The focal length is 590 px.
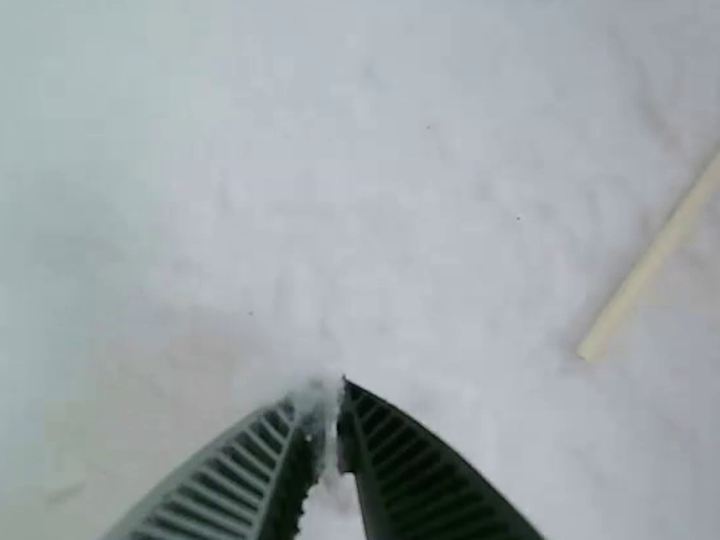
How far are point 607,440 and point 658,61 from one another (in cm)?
10.9

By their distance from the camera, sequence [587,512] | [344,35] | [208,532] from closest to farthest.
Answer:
[208,532] → [587,512] → [344,35]

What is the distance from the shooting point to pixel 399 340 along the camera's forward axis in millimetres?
173

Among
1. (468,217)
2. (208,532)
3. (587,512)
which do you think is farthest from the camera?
(468,217)

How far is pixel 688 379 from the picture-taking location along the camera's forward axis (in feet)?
0.506

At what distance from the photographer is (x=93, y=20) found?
223 millimetres

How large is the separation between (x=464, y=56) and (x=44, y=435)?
18.2cm

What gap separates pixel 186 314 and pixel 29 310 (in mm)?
59

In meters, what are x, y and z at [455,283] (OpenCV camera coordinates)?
(0.028, 0.004, 0.173)

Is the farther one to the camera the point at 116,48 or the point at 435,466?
the point at 116,48

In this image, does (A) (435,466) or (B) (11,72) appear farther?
(B) (11,72)

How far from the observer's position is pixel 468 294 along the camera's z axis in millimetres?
171

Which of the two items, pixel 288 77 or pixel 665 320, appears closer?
pixel 665 320

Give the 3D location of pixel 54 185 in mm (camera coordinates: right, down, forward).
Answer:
(-109, -30, 211)

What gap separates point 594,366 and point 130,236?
15.2cm

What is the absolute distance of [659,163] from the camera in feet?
0.549

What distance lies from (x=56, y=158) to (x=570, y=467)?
0.650 ft

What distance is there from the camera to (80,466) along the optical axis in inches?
7.31

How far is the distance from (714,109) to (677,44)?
0.074 feet

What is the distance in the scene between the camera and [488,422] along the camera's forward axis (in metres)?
0.162

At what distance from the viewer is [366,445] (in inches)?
4.30

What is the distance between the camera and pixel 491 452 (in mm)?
160

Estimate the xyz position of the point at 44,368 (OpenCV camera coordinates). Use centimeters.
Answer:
(-10.5, 3.3, 19.6)
